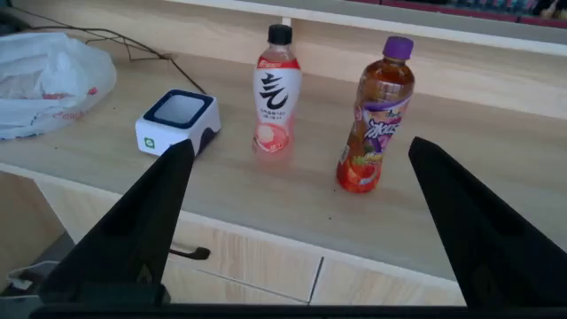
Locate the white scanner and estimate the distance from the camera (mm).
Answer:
(177, 123), 436 mm

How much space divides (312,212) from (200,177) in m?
0.174

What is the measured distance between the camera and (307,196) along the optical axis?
0.422 metres

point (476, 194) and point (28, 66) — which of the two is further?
point (28, 66)

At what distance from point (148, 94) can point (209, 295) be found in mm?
429

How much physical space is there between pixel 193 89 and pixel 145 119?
0.217 meters

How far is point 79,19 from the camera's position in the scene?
2.657 ft

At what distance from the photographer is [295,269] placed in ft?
1.365

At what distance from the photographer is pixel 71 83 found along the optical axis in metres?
0.486

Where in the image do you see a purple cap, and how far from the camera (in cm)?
[399, 48], 31.3 cm

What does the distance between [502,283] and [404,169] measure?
43.4 cm

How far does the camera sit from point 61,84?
0.505 meters

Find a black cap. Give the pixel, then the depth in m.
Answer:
(280,35), 0.343 m

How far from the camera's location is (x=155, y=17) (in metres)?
0.745

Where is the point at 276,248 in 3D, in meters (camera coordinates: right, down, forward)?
(-0.009, 0.119, 0.391)

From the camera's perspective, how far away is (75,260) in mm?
67

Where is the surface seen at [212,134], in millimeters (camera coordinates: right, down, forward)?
(-122, -44, 496)

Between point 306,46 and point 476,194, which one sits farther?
point 306,46

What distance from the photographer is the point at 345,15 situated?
1.783ft

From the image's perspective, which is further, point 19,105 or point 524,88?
point 524,88
